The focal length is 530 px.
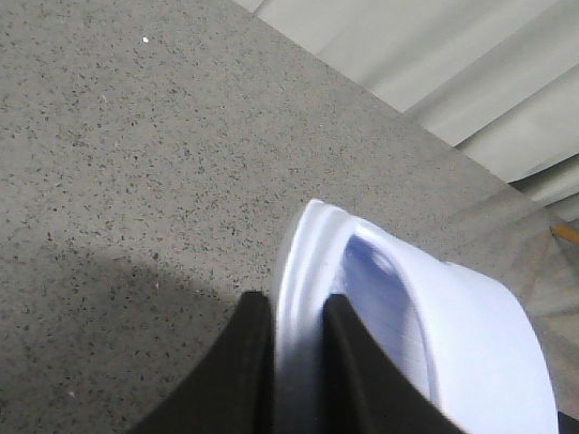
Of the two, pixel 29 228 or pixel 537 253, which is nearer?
pixel 29 228

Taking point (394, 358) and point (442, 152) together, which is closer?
point (394, 358)

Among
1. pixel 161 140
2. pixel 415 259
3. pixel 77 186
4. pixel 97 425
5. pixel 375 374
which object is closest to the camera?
pixel 375 374

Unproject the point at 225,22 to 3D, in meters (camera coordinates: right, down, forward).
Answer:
(-0.060, -0.181, 0.483)

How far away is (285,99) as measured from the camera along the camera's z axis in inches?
19.66

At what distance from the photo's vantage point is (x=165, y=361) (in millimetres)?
296

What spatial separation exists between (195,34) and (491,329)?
37.3 centimetres

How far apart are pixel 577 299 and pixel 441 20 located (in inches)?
21.03

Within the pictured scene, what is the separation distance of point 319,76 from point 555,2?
29.4cm

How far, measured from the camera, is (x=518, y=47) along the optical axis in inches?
25.06

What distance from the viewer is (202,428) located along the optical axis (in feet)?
0.223

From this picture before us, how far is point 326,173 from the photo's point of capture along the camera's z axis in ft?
1.628

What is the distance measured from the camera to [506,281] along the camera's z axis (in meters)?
0.689

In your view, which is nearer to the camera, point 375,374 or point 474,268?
point 375,374

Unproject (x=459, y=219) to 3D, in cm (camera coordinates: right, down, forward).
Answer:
(21.6, 0.3, 67.1)

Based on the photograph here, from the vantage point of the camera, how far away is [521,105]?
758 millimetres

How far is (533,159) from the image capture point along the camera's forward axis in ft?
2.701

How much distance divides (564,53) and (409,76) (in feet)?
0.604

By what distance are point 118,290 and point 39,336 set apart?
0.048 meters

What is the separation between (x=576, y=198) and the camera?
100.4cm

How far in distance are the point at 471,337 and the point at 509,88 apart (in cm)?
60.7

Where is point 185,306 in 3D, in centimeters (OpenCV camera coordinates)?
(-6.2, 5.3, 32.0)

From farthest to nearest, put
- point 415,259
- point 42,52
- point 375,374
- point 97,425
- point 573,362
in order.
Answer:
point 573,362 > point 42,52 > point 97,425 > point 415,259 > point 375,374
